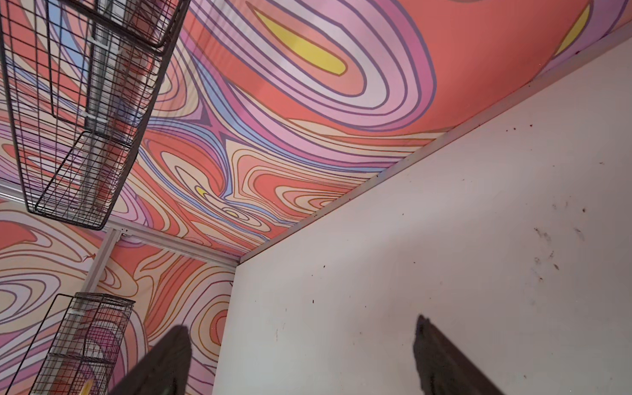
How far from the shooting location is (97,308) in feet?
2.324

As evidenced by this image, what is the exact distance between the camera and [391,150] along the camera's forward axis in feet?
1.665

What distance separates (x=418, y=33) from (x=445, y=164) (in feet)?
0.567

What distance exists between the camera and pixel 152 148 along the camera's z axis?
56.1 centimetres

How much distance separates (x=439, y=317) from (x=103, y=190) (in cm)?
75.5

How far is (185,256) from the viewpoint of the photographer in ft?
2.987

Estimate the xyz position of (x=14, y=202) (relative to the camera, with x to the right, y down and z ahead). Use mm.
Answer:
(-777, 11, 691)

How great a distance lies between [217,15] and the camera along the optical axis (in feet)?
1.120

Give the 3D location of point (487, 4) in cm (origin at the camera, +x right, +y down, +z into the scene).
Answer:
(18.5, -19.8, 31.2)

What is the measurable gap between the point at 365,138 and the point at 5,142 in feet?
2.460

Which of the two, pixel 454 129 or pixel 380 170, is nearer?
pixel 454 129

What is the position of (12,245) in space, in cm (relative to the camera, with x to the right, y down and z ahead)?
(-74.5, 10.9, 66.5)

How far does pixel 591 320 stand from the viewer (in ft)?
0.835

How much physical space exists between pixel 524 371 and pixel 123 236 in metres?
0.927

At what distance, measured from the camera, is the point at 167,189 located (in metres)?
0.678

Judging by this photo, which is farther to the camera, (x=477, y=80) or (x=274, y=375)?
(x=274, y=375)

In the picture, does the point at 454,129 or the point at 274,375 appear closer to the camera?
the point at 454,129

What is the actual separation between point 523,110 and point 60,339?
97.7 cm

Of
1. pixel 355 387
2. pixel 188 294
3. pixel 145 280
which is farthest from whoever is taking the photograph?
pixel 188 294

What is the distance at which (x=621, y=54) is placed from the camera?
0.297 meters

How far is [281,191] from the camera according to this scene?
64.5cm

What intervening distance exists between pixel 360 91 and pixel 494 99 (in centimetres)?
18.2

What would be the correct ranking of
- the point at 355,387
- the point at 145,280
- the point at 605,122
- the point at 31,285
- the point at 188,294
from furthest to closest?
the point at 188,294 → the point at 145,280 → the point at 31,285 → the point at 355,387 → the point at 605,122
